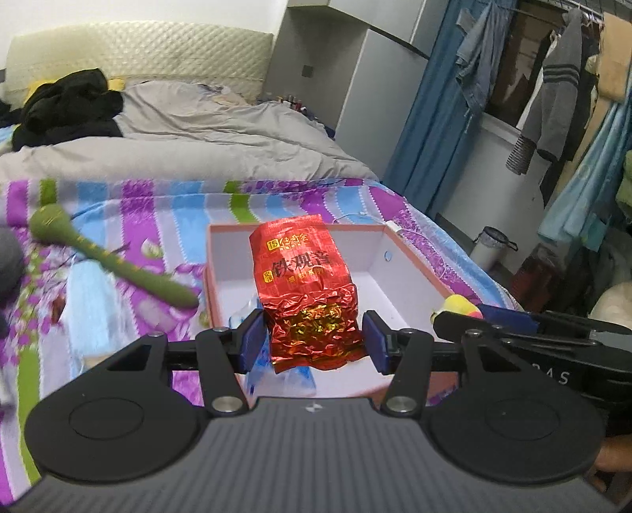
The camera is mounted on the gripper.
[request] Please determine how far apart the green stick near (111, 261) and the point at (487, 139) are. A rough figure will do.
[reply] About 95 inches
[request] the wardrobe near (336, 59) or the green stick near (111, 261) nearer to camera
[reply] The green stick
[request] What's the depth to the red foil pouch near (308, 292)? A rough figure will do.
[reply] About 6 inches
[request] The point at (305, 86) — depth? A rough figure will do.
[reply] About 80 inches
[request] which one is more distant the point at (515, 233) or the point at (266, 22)
[reply] The point at (515, 233)
[request] What is the distance between the camera and the point at (487, 139)? A rough figure will do.
[reply] About 75 inches
